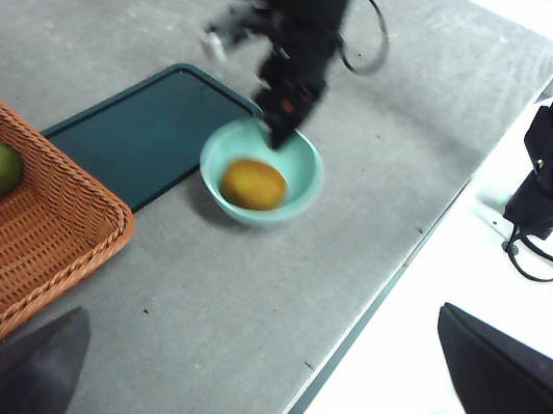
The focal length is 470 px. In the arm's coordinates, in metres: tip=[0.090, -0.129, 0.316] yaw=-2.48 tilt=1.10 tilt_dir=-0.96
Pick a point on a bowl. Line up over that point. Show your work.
Bowl: pixel (305, 168)
Spot straight below the gripper: below the picture
Gap right in the picture: about 0.067 m
Gap up in the picture: about 0.324 m
Picture right, in the arm's axes = (cos(yaw), sin(yaw)) = (cos(-2.48), sin(-2.48)) = (-0.789, -0.614)
Picture up, in the arm's axes = (-sin(yaw), cos(yaw)) = (0.614, -0.789)
Move = gap right * picture right + gap up * picture up = 0.067 * (-0.789, -0.614) + 0.324 * (0.614, -0.789) = (0.146, -0.297) m
Target = tip + move = (0.090, -0.129) + (0.146, -0.297) = (0.236, -0.426) m
Distance to move = sqrt(0.146^2 + (-0.297)^2) = 0.331 m
Lined up already (within 0.02 m)? 0.331 >= 0.02, so no
